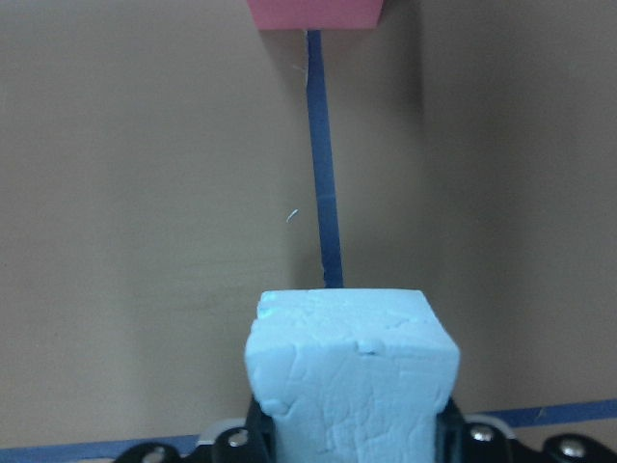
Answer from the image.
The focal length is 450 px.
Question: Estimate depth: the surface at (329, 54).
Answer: Roughly 21.9 cm from the viewpoint.

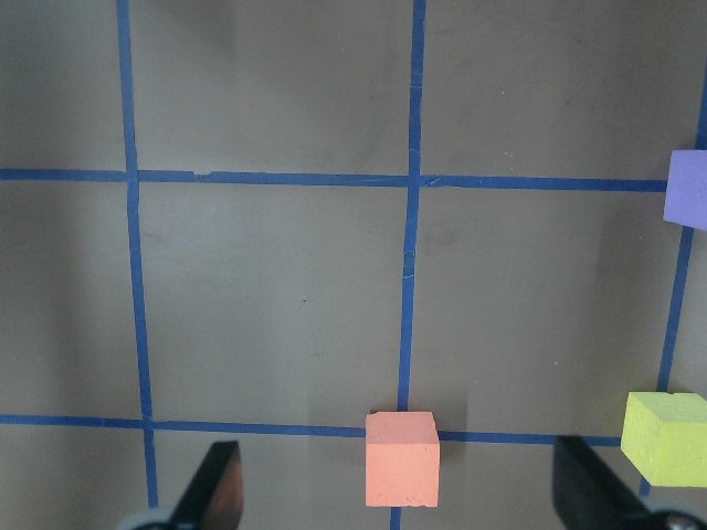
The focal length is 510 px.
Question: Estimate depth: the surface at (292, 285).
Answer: Roughly 46.4 cm from the viewpoint.

